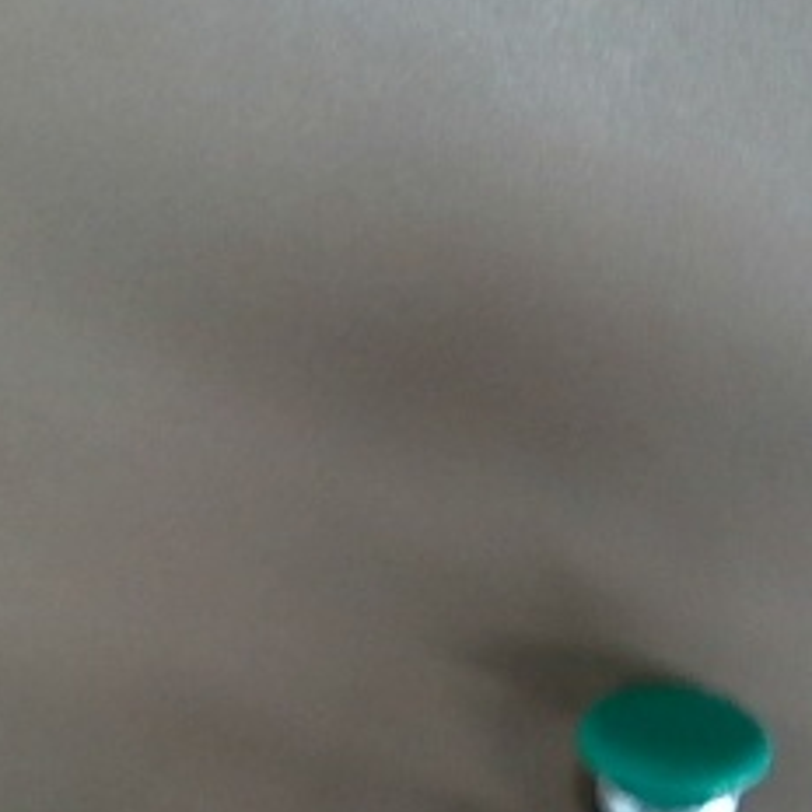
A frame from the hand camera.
* **range to the green cap (millimeters):** 268
* **the green cap grip opening (millimeters):** 38
